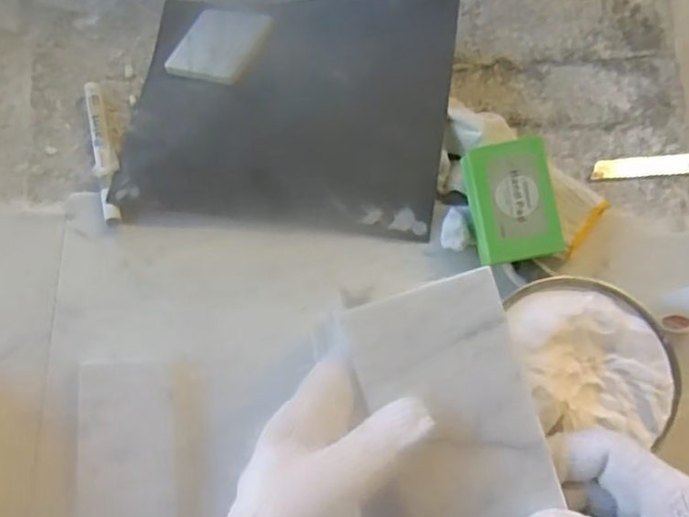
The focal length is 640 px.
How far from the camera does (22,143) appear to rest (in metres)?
0.572

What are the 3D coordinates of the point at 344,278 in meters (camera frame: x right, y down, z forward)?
(-0.002, 0.018, 0.531)

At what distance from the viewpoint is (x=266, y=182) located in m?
0.544

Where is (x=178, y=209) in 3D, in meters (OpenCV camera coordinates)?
(-0.143, -0.041, 0.542)

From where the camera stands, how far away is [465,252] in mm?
543

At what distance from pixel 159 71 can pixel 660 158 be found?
45.6cm

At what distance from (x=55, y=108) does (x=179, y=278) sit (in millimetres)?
207

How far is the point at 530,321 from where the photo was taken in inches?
20.19

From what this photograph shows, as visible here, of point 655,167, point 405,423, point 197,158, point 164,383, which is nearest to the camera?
point 405,423

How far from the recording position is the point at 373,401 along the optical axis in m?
0.317

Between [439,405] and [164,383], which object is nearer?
[439,405]

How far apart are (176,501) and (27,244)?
10.05 inches

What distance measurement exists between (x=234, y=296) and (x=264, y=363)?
62mm

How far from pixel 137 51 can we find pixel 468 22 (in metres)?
0.313

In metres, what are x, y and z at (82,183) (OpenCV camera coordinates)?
(-0.235, -0.067, 0.560)

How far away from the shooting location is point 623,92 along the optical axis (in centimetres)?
62.8

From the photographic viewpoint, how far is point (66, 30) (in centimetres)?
60.8

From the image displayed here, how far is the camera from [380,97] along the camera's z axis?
557 mm

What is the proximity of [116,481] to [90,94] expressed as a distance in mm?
345

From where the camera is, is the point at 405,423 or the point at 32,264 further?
the point at 32,264

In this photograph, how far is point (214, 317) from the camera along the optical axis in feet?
1.722

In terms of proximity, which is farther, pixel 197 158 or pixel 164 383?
pixel 197 158

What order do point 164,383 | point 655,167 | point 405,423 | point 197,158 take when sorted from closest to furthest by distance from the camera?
1. point 405,423
2. point 164,383
3. point 197,158
4. point 655,167
